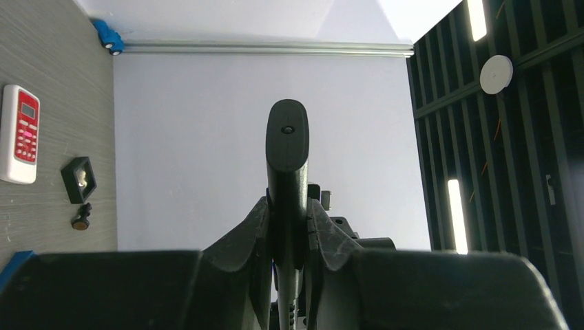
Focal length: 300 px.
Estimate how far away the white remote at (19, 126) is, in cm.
41.8
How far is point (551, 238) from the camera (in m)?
1.713
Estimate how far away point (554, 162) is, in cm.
174.6
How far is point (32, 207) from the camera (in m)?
0.442
